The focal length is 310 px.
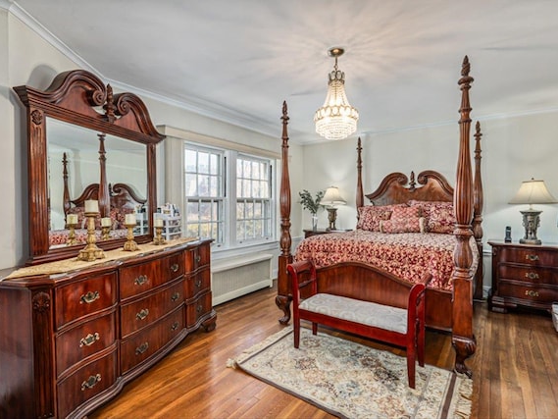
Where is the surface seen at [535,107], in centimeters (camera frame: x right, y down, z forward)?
(318, -126, 389)

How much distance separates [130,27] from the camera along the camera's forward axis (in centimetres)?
211

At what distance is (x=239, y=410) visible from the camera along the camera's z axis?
77.0 inches

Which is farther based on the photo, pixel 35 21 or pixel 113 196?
pixel 113 196

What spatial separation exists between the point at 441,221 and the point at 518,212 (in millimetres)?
1124

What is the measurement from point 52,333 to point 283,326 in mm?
2135

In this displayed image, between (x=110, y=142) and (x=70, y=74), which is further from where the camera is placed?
(x=110, y=142)

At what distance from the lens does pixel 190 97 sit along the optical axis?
346 centimetres

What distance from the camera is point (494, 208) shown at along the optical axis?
14.1 ft

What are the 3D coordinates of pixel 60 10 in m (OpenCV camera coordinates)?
(-1.34, -1.22, 1.91)

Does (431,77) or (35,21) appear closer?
(35,21)

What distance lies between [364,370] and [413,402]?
45cm

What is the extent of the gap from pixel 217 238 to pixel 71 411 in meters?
2.67

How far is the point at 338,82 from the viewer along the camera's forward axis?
2.59 metres

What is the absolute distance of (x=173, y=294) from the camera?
105 inches

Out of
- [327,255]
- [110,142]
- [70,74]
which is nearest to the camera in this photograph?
[70,74]

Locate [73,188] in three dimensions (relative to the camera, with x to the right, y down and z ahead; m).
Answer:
(-1.57, -0.16, 2.36)

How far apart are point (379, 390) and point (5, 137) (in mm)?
2899

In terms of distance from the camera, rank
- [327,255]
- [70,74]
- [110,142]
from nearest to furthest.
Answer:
1. [70,74]
2. [110,142]
3. [327,255]

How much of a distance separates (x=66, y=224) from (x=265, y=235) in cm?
321

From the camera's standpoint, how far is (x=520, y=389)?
216 cm

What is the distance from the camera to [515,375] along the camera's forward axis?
7.63 feet

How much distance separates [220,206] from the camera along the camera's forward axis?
4.35 m
